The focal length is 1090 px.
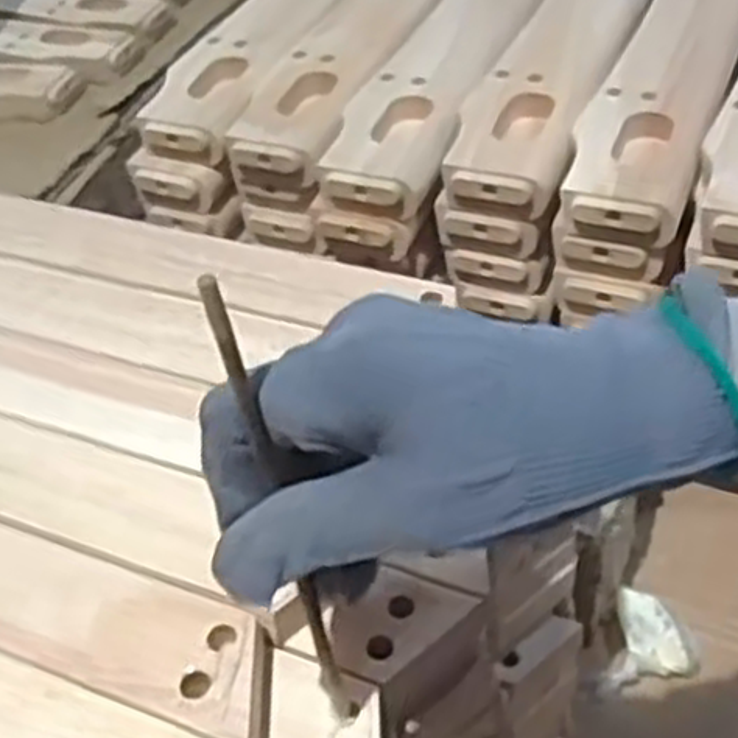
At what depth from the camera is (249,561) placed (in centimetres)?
28.3

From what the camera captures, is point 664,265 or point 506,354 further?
point 664,265

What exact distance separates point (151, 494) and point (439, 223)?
0.320 m

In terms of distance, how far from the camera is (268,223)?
0.739m

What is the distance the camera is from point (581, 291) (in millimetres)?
656

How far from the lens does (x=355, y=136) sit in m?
0.685

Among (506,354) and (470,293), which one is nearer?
(506,354)

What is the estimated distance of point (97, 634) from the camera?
372 mm

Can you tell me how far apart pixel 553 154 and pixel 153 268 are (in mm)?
262

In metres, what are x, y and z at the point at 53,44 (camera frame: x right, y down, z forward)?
(-0.321, -0.330, 1.077)

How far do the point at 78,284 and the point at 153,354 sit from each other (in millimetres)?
67

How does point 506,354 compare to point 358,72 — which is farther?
point 358,72

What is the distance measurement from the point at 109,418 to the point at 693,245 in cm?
34.2

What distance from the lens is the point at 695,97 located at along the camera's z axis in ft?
2.197

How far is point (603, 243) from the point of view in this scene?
0.627 m

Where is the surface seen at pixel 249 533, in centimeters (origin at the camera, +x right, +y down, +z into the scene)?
(-3.1, 4.2, 28.5)

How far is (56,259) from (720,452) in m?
0.364

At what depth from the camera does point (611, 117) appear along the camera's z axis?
0.662m

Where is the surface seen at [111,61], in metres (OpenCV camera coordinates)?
(-0.252, -0.301, 1.039)

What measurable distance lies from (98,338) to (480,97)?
1.079 feet

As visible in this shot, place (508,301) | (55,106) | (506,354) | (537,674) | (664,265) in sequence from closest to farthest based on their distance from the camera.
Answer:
(506,354) → (537,674) → (664,265) → (508,301) → (55,106)

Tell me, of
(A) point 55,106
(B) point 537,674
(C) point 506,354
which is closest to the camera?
(C) point 506,354

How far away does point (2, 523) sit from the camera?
414 mm
